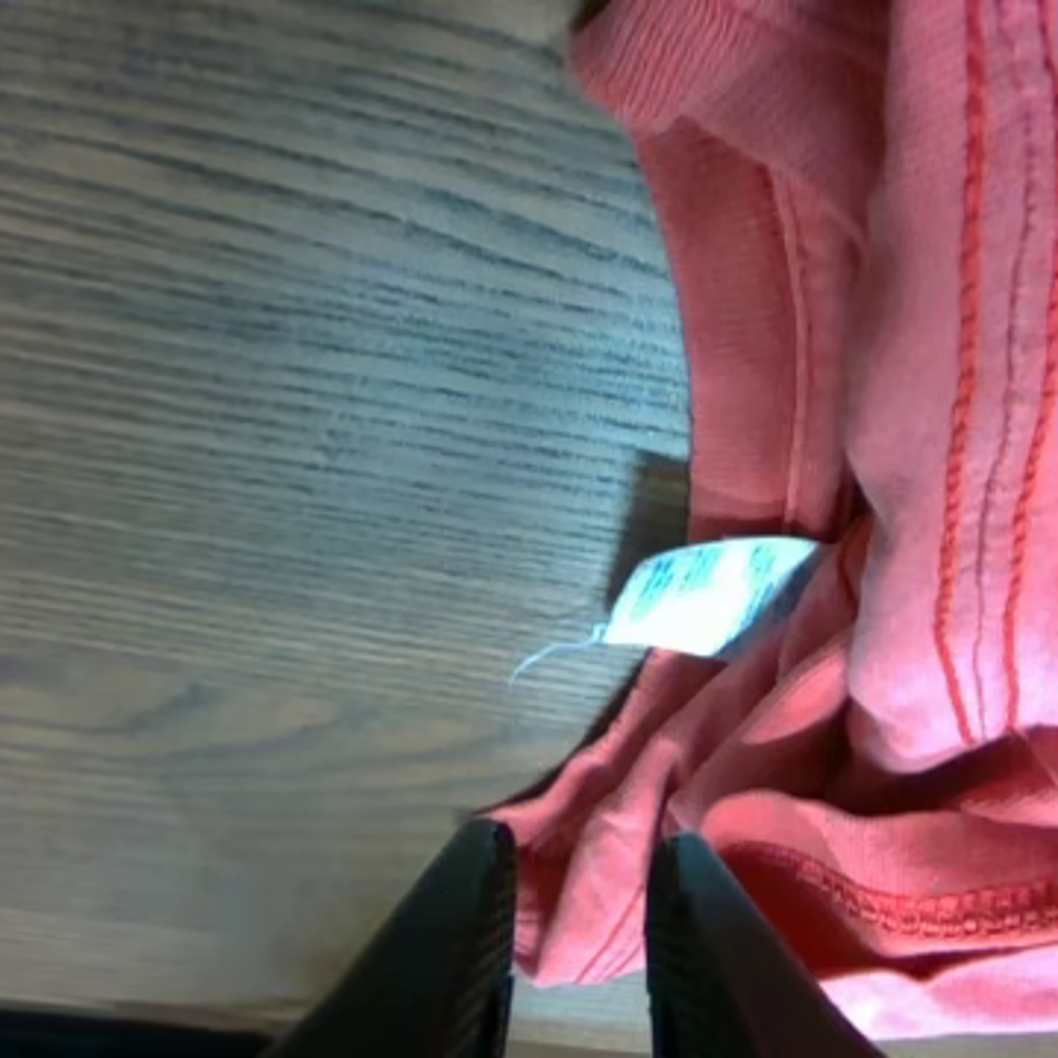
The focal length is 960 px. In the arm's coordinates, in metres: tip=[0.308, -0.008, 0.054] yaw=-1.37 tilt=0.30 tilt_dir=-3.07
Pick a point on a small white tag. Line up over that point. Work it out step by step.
Small white tag: at (712, 589)
Going straight down, the gripper lands at: (600, 465)
Gap right in the picture ≈ 0.018 m
Gap up in the picture ≈ -0.021 m
Picture right, in the arm's axes = (cos(yaw), sin(yaw)) = (cos(-1.37), sin(-1.37)) = (0.199, -0.980)
Picture up, in the arm's axes = (-sin(yaw), cos(yaw)) = (0.980, 0.199)
Move = gap right × picture right + gap up × picture up = 0.018 × (0.199, -0.980) + (-0.021) × (0.980, 0.199) = (-0.017, -0.022) m
Target = tip + move = (0.308, -0.008) + (-0.017, -0.022) = (0.291, -0.030) m
Distance to move = √((-0.017)² + (-0.022)²) = 0.028 m
Already lined up (within 0.02 m)? 0.028 ≥ 0.02, so no
